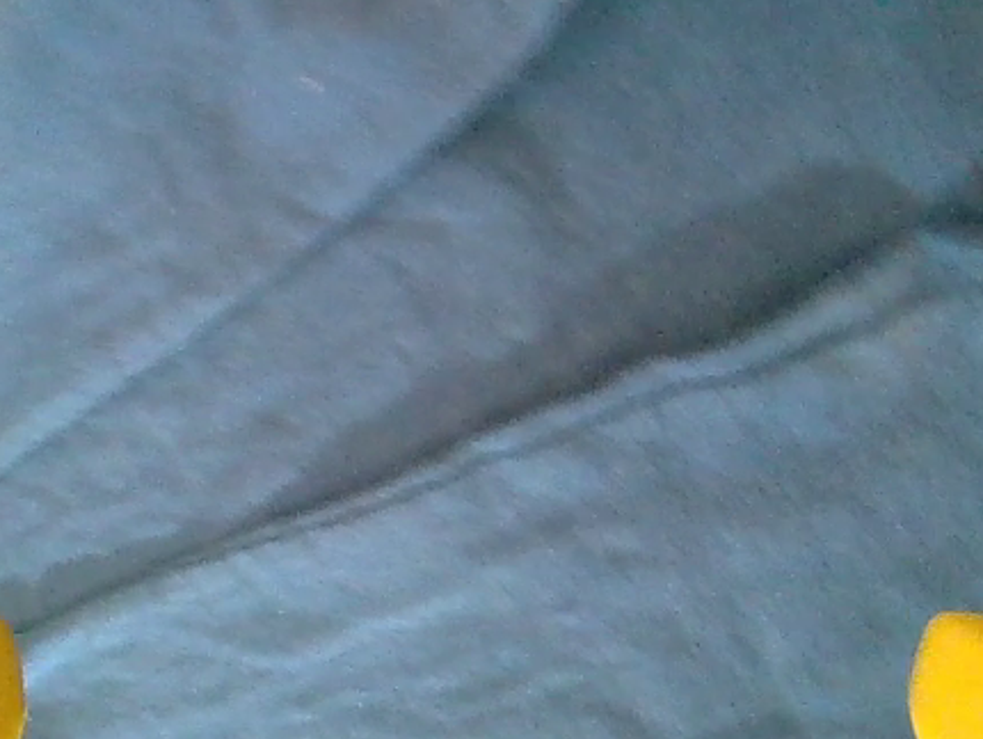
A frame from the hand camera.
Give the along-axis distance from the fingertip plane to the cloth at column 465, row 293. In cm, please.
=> 9.0 centimetres
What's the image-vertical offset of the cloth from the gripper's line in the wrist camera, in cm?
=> up 0.1 centimetres
